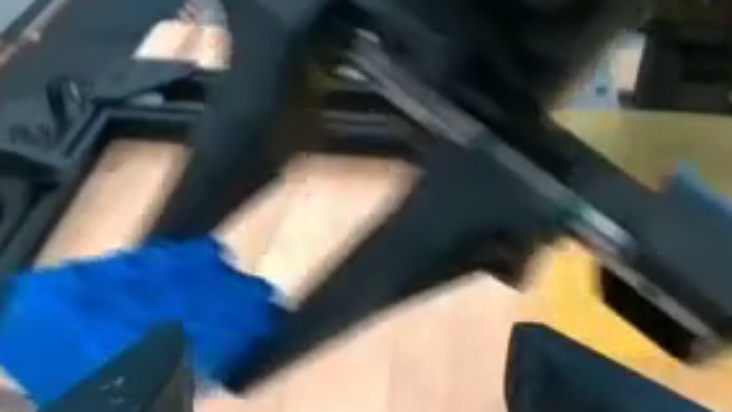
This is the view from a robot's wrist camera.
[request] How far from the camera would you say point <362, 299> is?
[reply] Approximately 17.9 cm
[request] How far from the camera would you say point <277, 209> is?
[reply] Approximately 49.5 cm
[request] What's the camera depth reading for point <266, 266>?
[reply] Approximately 45.4 cm
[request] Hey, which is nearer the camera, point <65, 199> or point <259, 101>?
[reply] Point <259, 101>
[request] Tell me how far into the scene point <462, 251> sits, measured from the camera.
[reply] Approximately 17.6 cm
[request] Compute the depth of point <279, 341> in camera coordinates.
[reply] Approximately 17.7 cm
